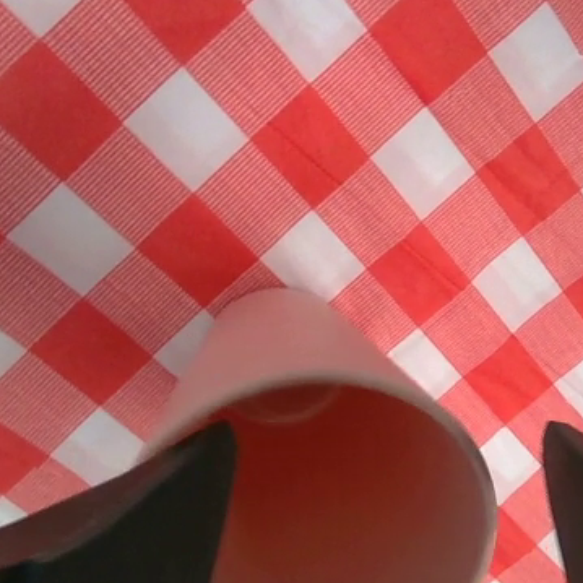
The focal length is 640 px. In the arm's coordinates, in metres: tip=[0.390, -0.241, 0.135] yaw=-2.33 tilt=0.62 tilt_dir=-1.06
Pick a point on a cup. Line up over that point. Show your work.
Cup: pixel (341, 549)
Where the gripper would land: (313, 332)
Error right in the picture: about -0.003 m
Error up in the picture: about -0.047 m
Picture right, in the arm's axes = (cos(yaw), sin(yaw)) = (cos(-2.33), sin(-2.33)) = (-0.688, -0.725)
Picture up, in the arm's axes = (-sin(yaw), cos(yaw)) = (0.725, -0.688)
Move = error right * picture right + error up * picture up = -0.003 * (-0.688, -0.725) + (-0.047) * (0.725, -0.688) = (-0.032, 0.035) m
Goal = tip + move = (0.390, -0.241) + (-0.032, 0.035) = (0.358, -0.206) m
Distance to move = sqrt((-0.032)^2 + 0.035^2) = 0.047 m
Lined up to begin with (within 0.02 m)? 0.047 >= 0.02, so no
